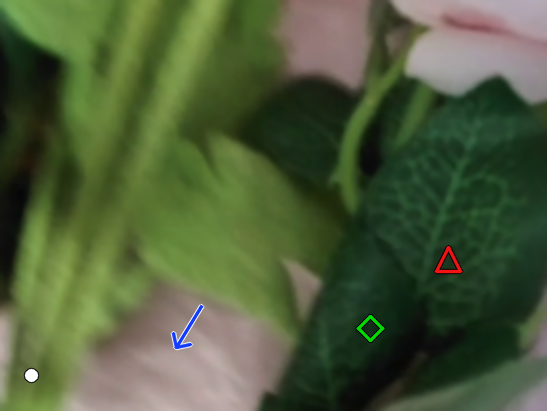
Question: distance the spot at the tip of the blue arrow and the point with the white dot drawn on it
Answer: 4 centimetres.

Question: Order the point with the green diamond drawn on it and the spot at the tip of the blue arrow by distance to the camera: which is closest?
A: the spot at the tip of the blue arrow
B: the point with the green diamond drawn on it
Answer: B: the point with the green diamond drawn on it

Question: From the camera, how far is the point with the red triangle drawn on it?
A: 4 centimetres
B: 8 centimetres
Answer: B: 8 centimetres

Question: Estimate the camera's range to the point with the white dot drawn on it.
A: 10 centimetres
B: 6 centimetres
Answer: A: 10 centimetres

